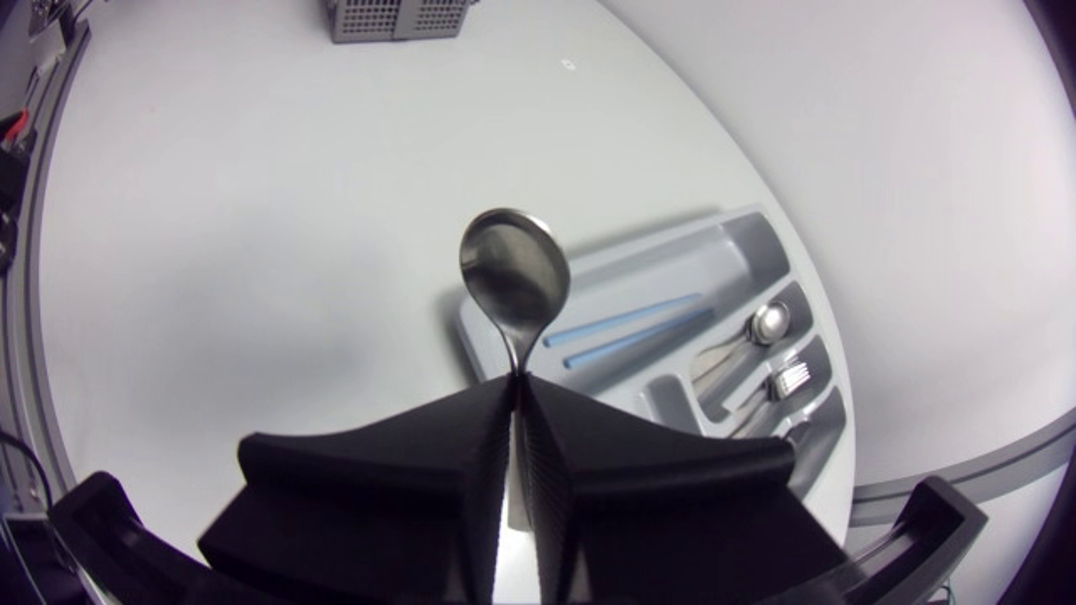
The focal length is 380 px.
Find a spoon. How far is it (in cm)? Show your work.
Location: (511, 276)
Edge pixels: (482, 213), (547, 327)
Size in the image = √((547 − 482)² + (327 − 213)²) = 131 px
True size ≈ 3.4 cm
Distance from the camera = focal length × true size / size in the image = 380 × 3.4 / 131 = 9.9 cm
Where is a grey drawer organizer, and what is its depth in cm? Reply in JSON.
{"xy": [750, 252], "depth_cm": 38.2}
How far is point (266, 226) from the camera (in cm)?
21.4
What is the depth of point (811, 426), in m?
0.330
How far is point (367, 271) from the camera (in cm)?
23.2
